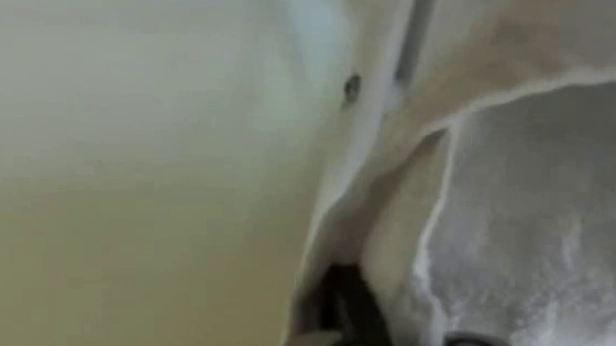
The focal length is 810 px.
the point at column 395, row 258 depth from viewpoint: 6.0 inches
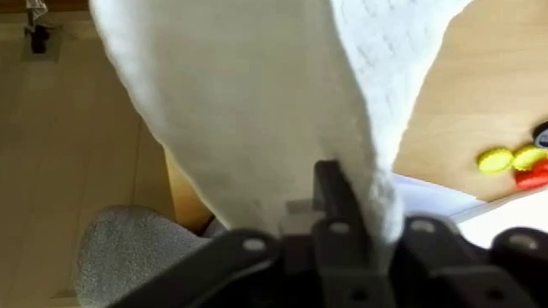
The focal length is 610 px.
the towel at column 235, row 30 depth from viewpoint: 8.0 inches
